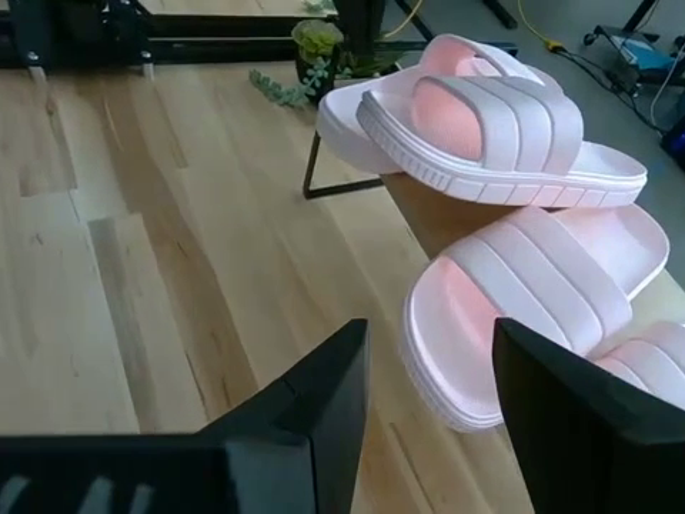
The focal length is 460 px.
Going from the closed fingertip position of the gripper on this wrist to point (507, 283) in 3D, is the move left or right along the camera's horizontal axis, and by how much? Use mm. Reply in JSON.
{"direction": "right", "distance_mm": 67}

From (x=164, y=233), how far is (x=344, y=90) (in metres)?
0.221

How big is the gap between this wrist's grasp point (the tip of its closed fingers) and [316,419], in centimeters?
5.3

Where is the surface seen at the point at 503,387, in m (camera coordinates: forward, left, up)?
(0.095, -0.034, -0.028)

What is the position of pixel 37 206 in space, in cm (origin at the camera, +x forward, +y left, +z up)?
(44.3, 26.9, 4.5)

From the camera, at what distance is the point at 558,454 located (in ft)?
0.234

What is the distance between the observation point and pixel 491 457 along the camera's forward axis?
1.279 ft

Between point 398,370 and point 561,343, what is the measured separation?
0.690 ft

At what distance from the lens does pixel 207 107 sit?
567 mm

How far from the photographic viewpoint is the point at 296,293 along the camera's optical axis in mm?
446

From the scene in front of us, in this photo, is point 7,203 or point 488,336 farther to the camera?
point 7,203

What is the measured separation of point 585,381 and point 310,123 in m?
0.561

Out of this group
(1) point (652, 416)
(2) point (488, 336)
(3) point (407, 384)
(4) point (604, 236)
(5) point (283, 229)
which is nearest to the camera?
(1) point (652, 416)

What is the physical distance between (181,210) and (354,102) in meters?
0.218

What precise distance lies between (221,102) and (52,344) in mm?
333

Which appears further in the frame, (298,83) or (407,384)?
(298,83)

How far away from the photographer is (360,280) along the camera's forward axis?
47.0cm

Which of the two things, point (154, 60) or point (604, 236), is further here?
point (154, 60)

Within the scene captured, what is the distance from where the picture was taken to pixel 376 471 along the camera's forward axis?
36.6 centimetres

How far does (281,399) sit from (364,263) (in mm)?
418

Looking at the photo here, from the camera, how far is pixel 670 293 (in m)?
0.334

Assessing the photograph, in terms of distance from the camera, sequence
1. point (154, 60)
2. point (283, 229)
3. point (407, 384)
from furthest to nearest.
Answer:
point (154, 60), point (283, 229), point (407, 384)

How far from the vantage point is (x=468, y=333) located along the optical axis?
0.247 meters

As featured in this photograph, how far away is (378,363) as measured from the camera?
421 mm

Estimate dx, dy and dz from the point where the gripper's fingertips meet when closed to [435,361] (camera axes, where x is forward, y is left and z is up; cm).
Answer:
(12.6, -2.5, -3.5)

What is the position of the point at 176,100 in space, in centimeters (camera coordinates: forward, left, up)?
(56.1, 19.1, 18.2)

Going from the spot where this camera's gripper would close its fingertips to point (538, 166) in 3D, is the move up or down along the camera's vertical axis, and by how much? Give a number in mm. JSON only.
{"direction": "up", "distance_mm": 73}
